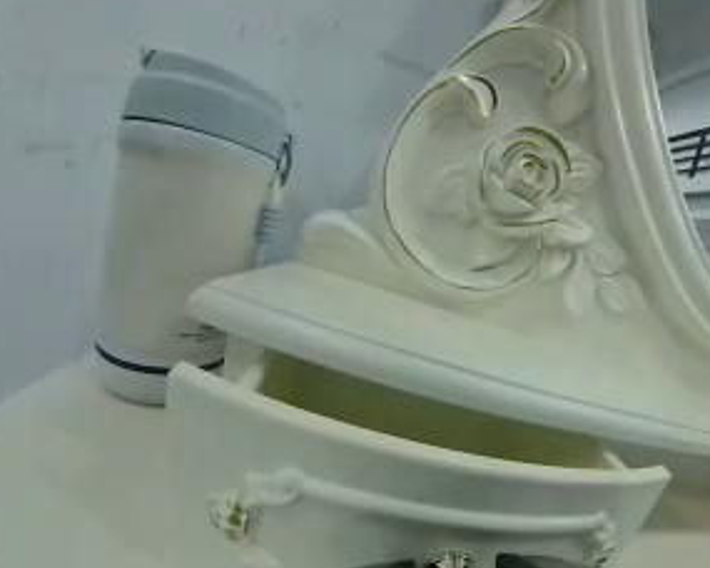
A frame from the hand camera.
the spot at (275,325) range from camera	0.118 m
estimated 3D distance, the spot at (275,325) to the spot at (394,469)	0.056 m
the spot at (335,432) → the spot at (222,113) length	0.159 m
